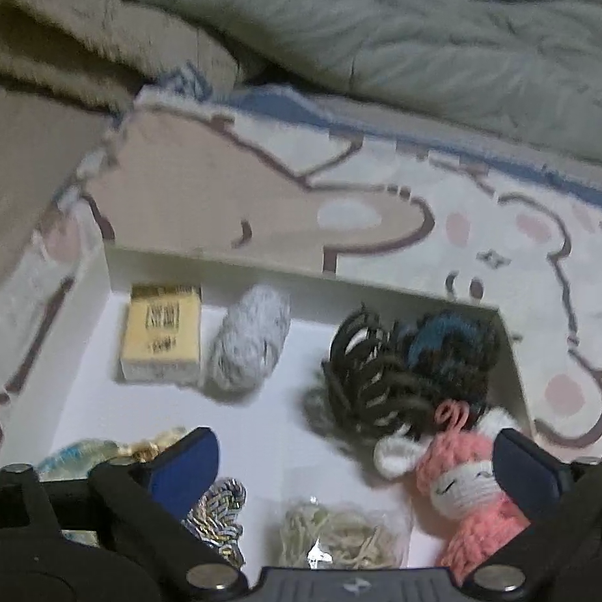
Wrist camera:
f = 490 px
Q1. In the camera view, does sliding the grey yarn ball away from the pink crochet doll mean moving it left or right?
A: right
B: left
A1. B

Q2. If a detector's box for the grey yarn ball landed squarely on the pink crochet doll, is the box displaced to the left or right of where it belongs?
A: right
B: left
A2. A

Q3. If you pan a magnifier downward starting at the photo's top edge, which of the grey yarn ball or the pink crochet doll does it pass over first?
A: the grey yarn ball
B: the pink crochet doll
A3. A

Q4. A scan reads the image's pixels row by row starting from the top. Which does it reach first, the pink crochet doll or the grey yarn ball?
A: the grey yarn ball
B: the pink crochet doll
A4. A

